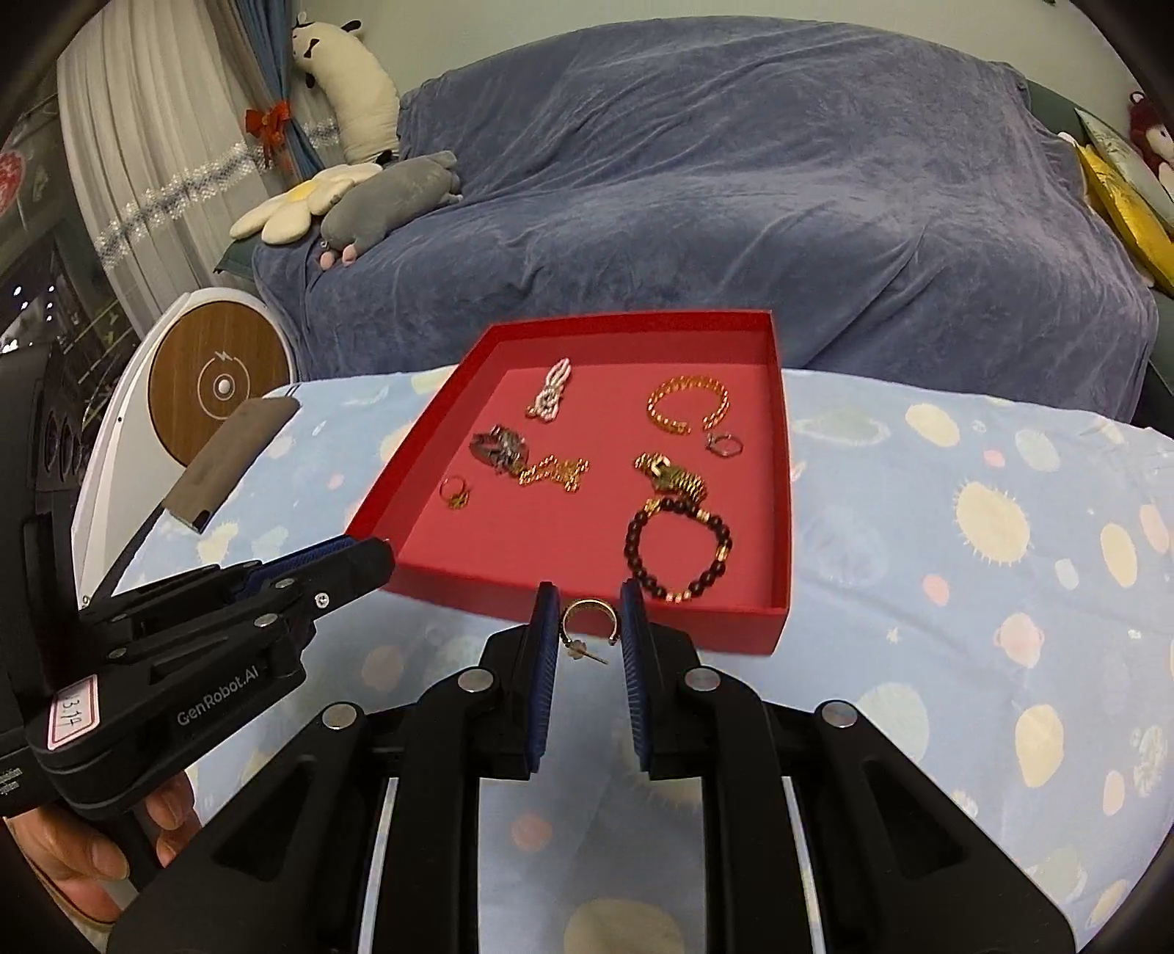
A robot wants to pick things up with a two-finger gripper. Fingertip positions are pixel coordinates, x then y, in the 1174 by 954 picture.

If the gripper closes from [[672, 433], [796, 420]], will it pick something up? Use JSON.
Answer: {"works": false, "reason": "slips"}

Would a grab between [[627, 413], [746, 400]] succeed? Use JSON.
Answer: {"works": true}

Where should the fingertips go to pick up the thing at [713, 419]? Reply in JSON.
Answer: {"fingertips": [[634, 409], [742, 402]]}

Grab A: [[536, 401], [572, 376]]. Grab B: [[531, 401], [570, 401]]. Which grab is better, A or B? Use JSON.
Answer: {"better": "B", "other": "finger_hits_object"}

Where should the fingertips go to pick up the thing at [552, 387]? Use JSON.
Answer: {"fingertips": [[530, 397], [577, 394]]}

